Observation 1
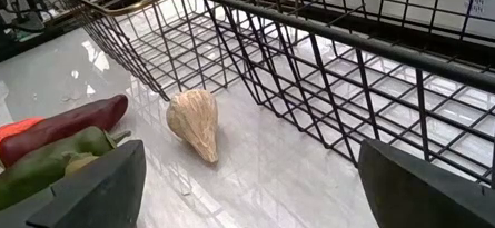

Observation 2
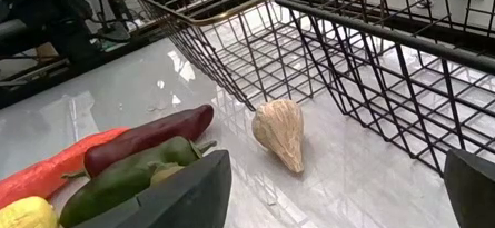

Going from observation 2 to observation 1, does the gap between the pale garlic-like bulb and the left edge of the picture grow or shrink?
shrink

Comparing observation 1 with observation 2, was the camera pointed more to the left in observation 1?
no

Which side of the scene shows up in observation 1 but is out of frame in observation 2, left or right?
right

